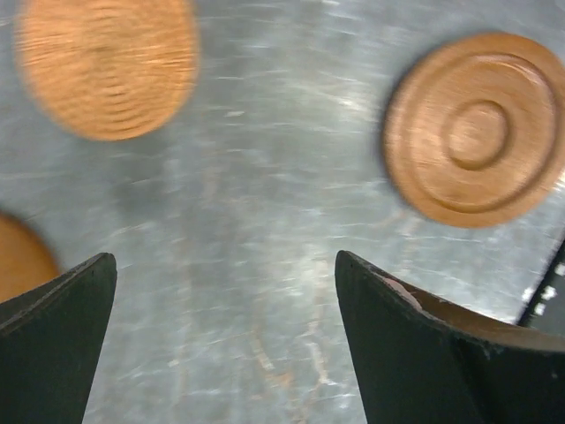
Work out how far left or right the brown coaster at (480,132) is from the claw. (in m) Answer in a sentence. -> The lateral move that lines the hand up with the brown coaster at (480,132) is 0.151 m right.
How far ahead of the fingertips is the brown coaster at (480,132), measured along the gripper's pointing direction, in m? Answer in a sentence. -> To be level with the brown coaster at (480,132), the gripper must still advance 0.096 m.
